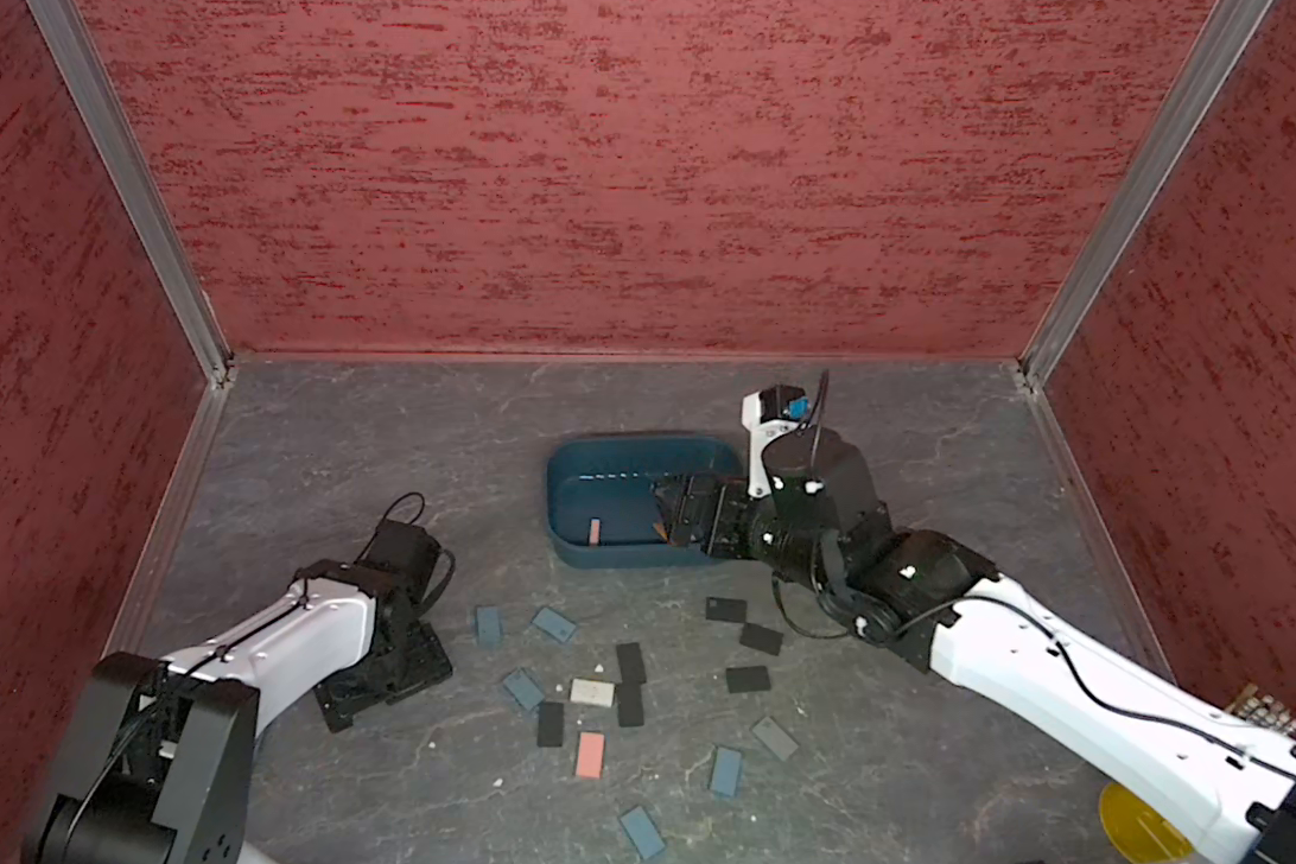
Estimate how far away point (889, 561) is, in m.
0.57
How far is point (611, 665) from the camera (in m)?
0.94
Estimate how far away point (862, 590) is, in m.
0.57
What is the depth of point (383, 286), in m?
1.17
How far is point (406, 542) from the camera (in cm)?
76.8
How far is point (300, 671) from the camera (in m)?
0.57
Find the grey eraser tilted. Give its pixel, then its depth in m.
(766, 730), 0.891 m
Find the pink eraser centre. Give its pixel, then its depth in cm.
(591, 745), 88.1 cm
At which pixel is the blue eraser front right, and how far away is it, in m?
(728, 764), 0.866 m
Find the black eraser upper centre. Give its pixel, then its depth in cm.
(629, 655), 94.8 cm
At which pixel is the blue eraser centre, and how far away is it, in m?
(523, 691), 0.917 m
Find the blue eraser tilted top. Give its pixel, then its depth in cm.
(552, 622), 96.9 cm
